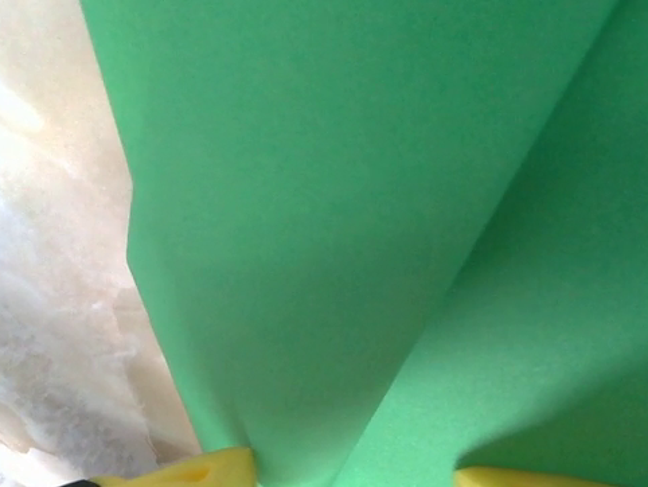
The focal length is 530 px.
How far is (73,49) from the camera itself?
6.6 centimetres

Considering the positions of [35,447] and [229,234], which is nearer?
[229,234]

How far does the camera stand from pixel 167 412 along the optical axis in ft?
0.35

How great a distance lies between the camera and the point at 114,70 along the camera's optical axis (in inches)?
2.57

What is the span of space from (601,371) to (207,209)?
0.05 meters

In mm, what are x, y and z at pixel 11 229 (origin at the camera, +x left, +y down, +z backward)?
(54, -2, -96)

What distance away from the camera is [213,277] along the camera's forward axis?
0.259 ft

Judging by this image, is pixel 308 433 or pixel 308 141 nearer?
pixel 308 141

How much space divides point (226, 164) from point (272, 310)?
22 millimetres

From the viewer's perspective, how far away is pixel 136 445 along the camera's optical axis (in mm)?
125

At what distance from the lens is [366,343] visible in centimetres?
7.3

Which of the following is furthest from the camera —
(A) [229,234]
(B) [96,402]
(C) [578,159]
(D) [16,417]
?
(D) [16,417]

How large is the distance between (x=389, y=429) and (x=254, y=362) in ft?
0.08

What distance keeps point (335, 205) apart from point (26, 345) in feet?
0.31

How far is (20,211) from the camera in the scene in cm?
9.1

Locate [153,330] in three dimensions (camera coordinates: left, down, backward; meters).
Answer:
(0.029, 0.015, -0.093)

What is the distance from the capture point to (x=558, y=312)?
0.06m

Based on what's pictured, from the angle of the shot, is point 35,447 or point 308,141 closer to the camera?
point 308,141

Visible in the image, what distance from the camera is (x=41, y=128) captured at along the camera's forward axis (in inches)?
3.02

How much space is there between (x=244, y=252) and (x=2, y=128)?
41 mm

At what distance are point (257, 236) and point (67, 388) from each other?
3.22 inches

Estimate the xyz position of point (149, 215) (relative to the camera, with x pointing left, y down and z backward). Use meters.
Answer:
(0.025, -0.004, -0.077)

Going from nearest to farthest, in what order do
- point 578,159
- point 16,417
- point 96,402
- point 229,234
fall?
1. point 578,159
2. point 229,234
3. point 96,402
4. point 16,417
